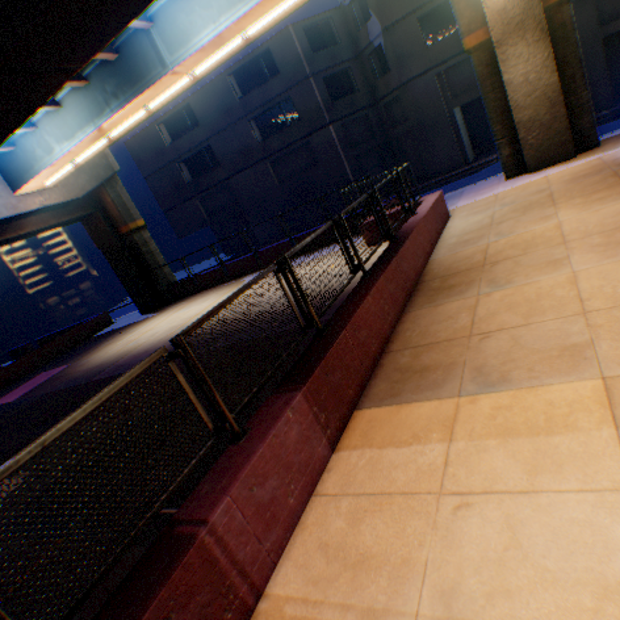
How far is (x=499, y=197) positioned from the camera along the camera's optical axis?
13.4 m

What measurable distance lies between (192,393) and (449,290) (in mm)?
5656

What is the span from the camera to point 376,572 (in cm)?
340

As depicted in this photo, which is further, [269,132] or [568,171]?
[269,132]

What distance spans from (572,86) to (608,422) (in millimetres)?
13962

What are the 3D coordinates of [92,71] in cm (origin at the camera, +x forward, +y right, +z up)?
(1489, -726, 800)

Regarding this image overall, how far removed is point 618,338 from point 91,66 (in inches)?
671

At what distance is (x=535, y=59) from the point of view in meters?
13.2

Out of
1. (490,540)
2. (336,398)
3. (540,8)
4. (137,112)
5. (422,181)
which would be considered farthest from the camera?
(422,181)

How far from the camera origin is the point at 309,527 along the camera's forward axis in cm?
420

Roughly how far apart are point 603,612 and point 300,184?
99.2ft

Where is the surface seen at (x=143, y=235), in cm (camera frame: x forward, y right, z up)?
(2507, -951, 424)

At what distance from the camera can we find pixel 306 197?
3081 centimetres

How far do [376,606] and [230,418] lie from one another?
219cm

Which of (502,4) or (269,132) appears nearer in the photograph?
(502,4)

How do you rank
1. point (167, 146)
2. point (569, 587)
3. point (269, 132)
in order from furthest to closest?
1. point (167, 146)
2. point (269, 132)
3. point (569, 587)

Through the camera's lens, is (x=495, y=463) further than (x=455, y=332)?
No

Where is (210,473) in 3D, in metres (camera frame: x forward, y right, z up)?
(4.12, -0.95, -1.60)

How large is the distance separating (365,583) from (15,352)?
41002 mm

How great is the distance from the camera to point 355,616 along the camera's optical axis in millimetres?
3143

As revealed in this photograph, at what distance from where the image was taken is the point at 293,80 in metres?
27.6

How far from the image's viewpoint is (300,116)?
1119 inches

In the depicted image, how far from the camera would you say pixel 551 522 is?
3090 millimetres
